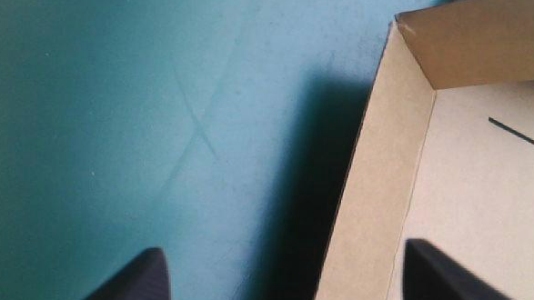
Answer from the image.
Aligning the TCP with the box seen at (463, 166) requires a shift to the right.
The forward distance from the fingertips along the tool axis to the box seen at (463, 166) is 23.1 centimeters.
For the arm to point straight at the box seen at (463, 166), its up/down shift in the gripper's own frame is 6.1 centimeters down.
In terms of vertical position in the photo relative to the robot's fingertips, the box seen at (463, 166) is further up.
